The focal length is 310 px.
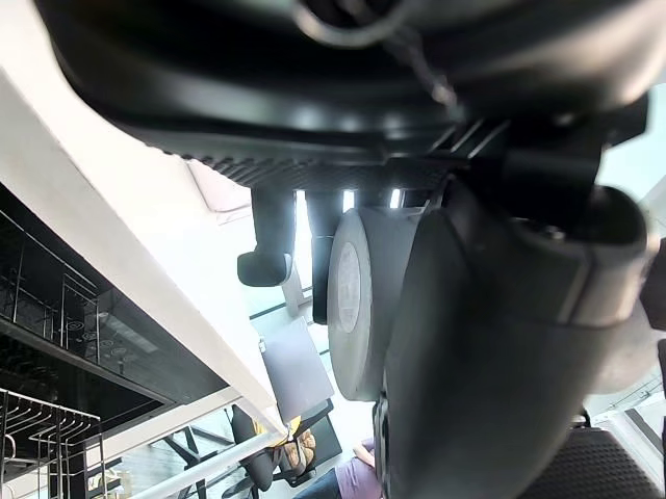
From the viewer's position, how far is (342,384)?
0.344 ft

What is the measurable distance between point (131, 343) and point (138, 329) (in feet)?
0.121

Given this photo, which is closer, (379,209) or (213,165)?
(213,165)

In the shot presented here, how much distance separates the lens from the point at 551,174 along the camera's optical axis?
4.5 centimetres

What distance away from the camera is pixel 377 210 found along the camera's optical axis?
0.094 metres

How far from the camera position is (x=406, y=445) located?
62mm

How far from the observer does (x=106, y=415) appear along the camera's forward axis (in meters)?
0.506

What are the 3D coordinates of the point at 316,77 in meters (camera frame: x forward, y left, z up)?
(0.043, 0.004, 0.026)

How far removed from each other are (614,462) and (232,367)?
490 millimetres

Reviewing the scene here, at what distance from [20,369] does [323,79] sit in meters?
0.497

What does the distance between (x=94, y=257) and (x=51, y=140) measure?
92 millimetres

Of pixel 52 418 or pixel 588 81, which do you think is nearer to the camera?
pixel 588 81

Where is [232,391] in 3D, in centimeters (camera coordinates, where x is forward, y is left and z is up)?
(66.5, 24.8, -26.8)

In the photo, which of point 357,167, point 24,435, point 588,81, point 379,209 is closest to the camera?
point 588,81

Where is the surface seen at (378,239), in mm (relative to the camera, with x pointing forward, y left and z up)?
(84, -8, 7)

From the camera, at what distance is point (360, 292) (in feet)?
0.287

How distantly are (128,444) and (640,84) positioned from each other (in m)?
0.856

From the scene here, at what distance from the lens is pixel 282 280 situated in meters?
0.139

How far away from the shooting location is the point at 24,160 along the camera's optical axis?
0.164 m

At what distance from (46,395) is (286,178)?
53.1 centimetres

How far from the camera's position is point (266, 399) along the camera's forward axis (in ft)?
2.263

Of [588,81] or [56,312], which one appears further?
[56,312]

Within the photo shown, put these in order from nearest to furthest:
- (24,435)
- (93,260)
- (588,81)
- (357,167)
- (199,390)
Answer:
(588,81) < (357,167) < (93,260) < (24,435) < (199,390)
